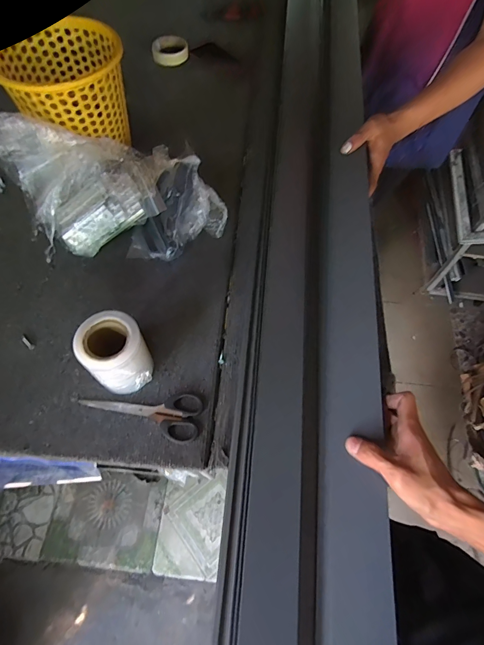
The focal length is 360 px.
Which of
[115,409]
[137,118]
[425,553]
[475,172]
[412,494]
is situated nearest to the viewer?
[412,494]

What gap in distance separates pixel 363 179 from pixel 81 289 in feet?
1.61

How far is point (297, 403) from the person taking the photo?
45.4cm

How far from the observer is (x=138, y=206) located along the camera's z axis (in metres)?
0.61

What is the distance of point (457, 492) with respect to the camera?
0.35m

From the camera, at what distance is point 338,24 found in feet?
2.42

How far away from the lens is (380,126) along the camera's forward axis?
2.000ft

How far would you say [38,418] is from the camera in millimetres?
501

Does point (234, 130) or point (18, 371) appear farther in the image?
point (234, 130)

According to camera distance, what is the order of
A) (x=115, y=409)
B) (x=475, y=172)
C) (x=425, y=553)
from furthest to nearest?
1. (x=475, y=172)
2. (x=115, y=409)
3. (x=425, y=553)

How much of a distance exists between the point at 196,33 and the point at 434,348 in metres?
1.53

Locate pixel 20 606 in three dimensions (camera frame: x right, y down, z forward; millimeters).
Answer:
(-756, 969, 1233)

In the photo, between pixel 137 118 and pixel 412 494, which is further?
pixel 137 118

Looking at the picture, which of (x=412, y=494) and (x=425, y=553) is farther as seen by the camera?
(x=425, y=553)

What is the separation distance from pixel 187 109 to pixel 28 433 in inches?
27.91

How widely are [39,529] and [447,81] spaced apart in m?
1.79

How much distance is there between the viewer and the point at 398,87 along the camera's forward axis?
85.3 cm

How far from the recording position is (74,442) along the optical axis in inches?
19.13

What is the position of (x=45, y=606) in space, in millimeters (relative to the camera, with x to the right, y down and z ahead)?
(-673, 976, 1243)

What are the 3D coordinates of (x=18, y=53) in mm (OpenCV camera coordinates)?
(-370, -446, 600)

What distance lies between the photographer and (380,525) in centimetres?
37.4

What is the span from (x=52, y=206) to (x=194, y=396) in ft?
1.28

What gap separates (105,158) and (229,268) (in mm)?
282
